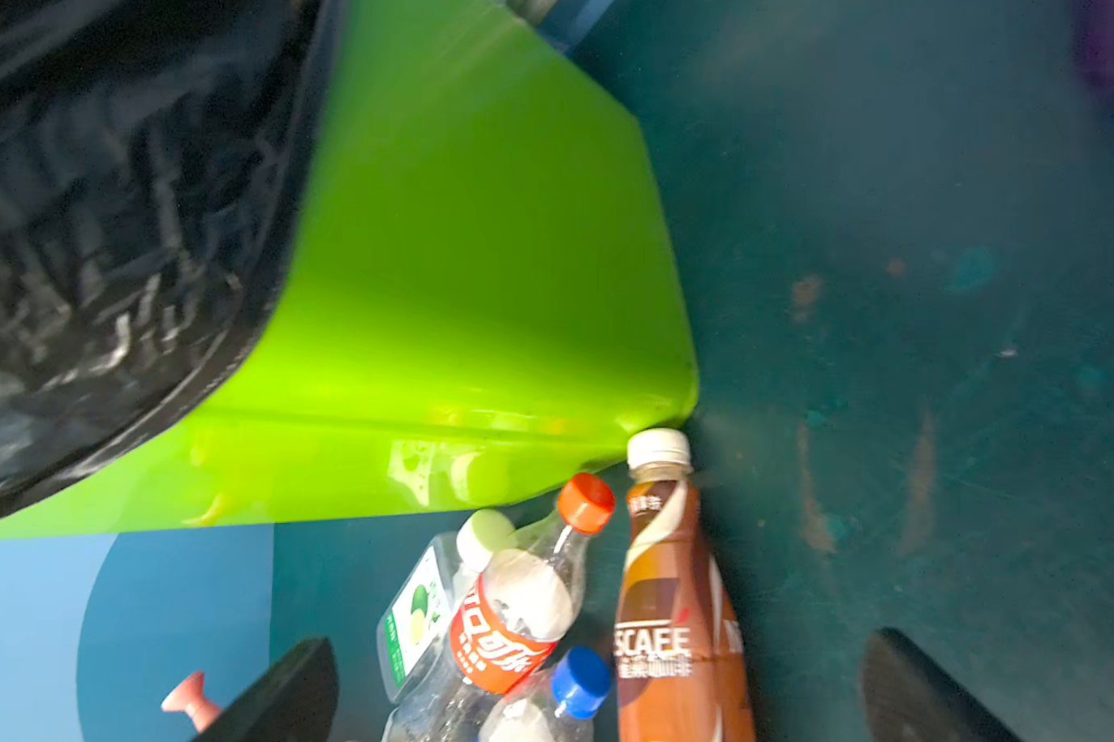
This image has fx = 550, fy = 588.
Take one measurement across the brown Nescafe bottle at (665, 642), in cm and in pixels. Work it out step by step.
True span ≈ 5.6 cm
Edge pixels: (614, 646), (740, 638)
Span in pixels = √((740 - 614)² + (646 - 638)²) = 126 px
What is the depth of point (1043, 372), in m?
0.199
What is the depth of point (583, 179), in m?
0.297
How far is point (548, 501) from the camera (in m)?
0.384
